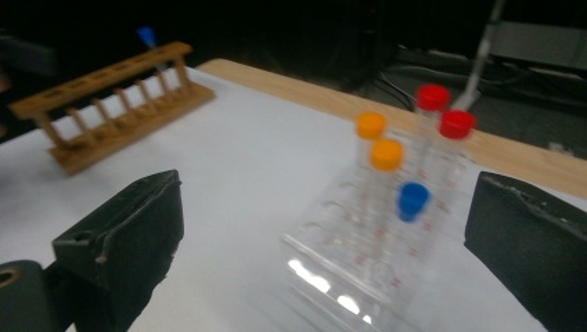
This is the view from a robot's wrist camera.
**Camera-to-surface at <562, 39> range in cm? Roughly is fine.**
123 cm

**Give me the depth of the blue cap at <414, 201>. (in cm) Roughly is fine.**
16 cm

**distance from camera to the surface at <429, 80> in cm? Roughly is fine.**
177 cm

**Out of the surface at <536, 39> and the surface at <119, 141>, which one is the farther away?**
The surface at <536, 39>

**Ranking the surface at <464, 299> and the surface at <551, 219> by distance from the camera, which comes out farther?**
The surface at <464, 299>

